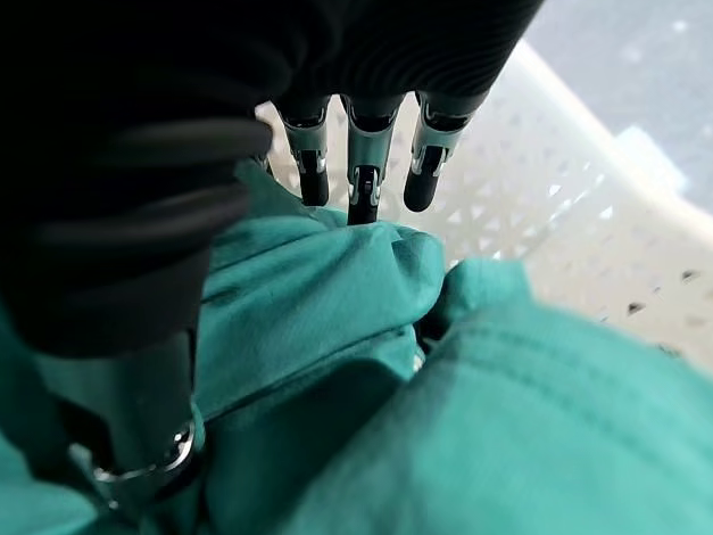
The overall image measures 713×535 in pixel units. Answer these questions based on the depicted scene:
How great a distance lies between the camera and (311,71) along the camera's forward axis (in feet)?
0.256

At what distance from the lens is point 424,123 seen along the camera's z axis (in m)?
0.115

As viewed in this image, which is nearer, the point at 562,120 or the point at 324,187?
the point at 324,187

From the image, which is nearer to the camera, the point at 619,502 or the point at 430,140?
the point at 619,502

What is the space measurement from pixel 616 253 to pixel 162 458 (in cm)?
47.8

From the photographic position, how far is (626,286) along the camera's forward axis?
41.9 cm

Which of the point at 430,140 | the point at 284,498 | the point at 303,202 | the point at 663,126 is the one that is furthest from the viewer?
the point at 663,126

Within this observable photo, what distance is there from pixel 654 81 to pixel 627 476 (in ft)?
1.369

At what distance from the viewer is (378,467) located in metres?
0.085

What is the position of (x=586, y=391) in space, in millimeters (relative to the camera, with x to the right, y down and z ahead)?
(59, 32, 95)

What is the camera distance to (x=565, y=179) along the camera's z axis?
0.403 metres

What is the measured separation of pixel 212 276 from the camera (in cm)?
9.9

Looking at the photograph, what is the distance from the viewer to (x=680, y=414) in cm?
10.0

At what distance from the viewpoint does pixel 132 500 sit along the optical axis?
65 millimetres

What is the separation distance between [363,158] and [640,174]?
15.33 inches

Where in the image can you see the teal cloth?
(527,438)

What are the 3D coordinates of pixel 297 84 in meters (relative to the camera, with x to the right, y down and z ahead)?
(-0.014, -0.043, 0.087)
